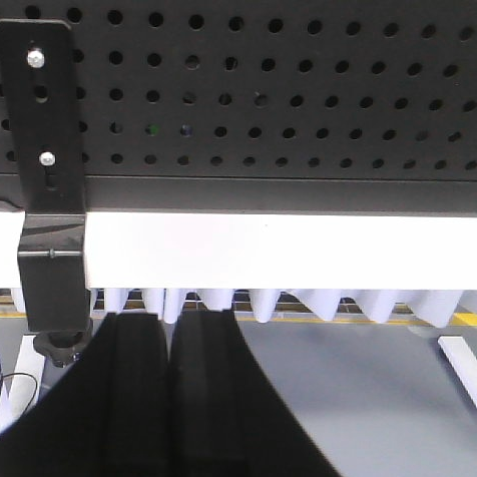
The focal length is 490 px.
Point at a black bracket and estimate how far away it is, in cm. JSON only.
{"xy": [34, 47], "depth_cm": 20.5}
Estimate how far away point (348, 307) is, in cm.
136.0
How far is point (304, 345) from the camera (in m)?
1.283
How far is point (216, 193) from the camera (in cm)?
25.8
